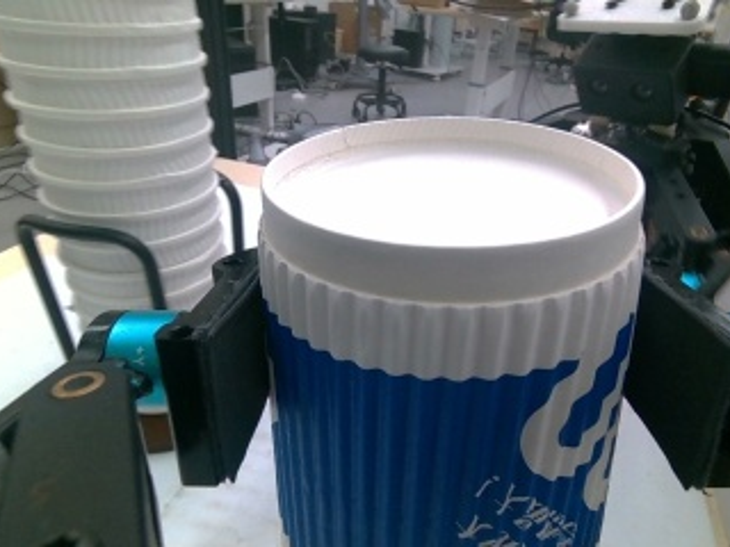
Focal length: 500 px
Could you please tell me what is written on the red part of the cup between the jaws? The coloured part of that cup is actually blue, not red, and it has some white handwritten-style lettering that is hard to read.
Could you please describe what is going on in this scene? A ridged blue and white paper cup is between the black jaws of a gripper, above a white surface. A tall stack of white ridged cups stands to the left, next to a bent black bar. Behind them is a room with a grey floor, desks and a dark stool on a wheeled base.
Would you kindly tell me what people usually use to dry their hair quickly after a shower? A hair dryer.
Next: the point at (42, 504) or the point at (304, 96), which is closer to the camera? the point at (42, 504)
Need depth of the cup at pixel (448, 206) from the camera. 0.078 m
